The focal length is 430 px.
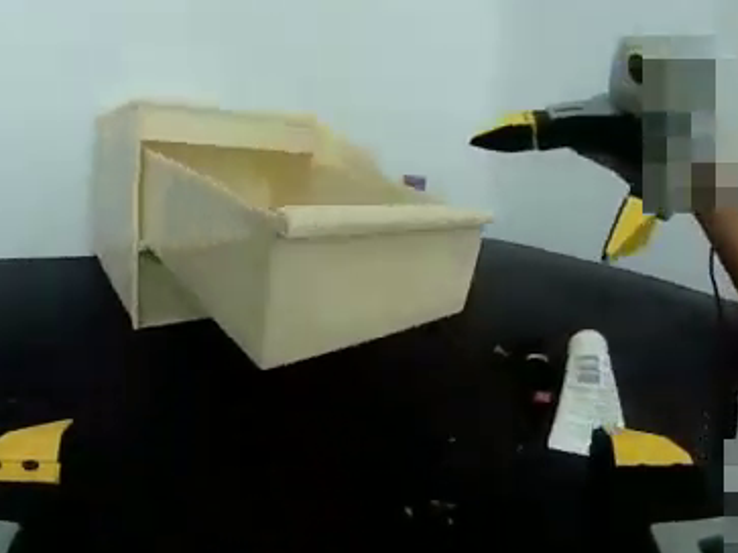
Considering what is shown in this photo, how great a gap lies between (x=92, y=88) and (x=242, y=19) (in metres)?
0.198

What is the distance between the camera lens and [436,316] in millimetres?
212

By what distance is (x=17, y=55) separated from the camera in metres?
0.274

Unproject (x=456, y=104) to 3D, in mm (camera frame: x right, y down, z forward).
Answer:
(163, -305, 723)

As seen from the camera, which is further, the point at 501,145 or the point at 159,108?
the point at 501,145

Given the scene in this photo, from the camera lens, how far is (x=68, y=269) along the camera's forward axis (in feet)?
1.112

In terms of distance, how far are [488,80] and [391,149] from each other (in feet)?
1.004

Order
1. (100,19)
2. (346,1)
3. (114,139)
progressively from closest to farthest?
(114,139) → (100,19) → (346,1)

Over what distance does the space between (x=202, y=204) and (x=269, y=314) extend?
6.0 centimetres

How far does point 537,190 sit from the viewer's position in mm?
786

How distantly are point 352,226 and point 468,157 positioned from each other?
70.5 cm

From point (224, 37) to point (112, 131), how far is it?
219 mm

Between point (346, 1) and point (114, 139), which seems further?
point (346, 1)

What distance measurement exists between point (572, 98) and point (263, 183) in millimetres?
665

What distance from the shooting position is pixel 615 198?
0.675m

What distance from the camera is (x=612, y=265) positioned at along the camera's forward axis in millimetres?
712

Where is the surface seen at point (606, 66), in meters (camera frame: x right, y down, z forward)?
(0.444, -0.365, 0.628)

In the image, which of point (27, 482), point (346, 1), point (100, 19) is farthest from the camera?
point (346, 1)

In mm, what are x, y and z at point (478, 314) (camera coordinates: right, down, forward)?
(99, 34, 379)

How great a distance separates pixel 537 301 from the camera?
1.438 feet

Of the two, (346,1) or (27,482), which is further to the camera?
(346,1)

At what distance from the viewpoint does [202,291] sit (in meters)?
0.173

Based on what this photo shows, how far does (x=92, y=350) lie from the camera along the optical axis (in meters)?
0.212
